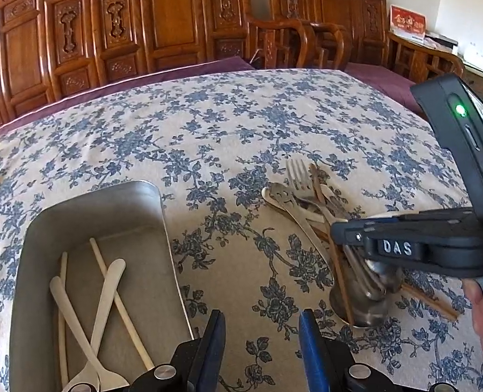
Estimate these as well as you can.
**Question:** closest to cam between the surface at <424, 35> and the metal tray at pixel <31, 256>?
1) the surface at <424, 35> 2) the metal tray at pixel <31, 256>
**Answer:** 2)

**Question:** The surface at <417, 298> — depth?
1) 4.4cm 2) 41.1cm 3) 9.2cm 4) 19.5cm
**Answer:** 4)

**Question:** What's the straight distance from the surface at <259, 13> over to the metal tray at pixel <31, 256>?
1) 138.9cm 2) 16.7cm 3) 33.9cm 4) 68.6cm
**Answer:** 1)

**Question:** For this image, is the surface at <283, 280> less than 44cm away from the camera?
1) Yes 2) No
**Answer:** 1)

